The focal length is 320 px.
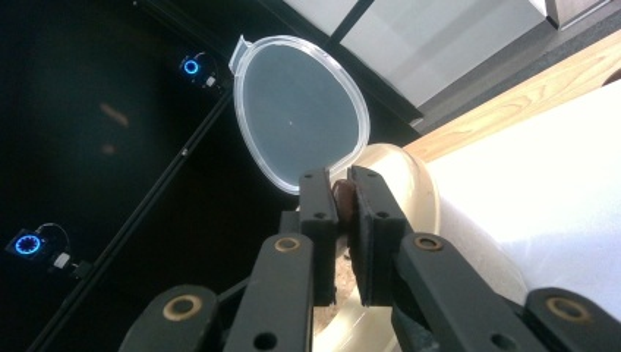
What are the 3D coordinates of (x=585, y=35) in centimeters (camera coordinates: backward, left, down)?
(-132.6, -115.3, -58.4)

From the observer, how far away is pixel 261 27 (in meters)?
1.580

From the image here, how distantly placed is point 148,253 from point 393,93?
165.4cm

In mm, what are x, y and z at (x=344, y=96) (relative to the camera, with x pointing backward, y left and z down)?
(-218, -24, -54)

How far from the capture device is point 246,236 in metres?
1.389

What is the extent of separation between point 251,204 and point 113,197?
21.06 inches

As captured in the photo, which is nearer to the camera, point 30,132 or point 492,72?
point 30,132

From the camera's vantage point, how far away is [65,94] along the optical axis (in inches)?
46.05

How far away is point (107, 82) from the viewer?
126.1 cm

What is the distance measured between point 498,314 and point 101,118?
4.752ft

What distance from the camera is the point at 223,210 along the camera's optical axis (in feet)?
4.473

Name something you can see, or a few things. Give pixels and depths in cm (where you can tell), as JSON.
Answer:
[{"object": "spoon handle", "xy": [340, 203]}, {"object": "lid", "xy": [298, 121], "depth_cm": 27.6}]

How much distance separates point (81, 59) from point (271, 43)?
1.354 m

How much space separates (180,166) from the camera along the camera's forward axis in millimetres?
1295

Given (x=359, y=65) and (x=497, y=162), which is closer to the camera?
(x=497, y=162)

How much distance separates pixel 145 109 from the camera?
1312 mm

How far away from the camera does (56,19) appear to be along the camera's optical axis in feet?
3.995
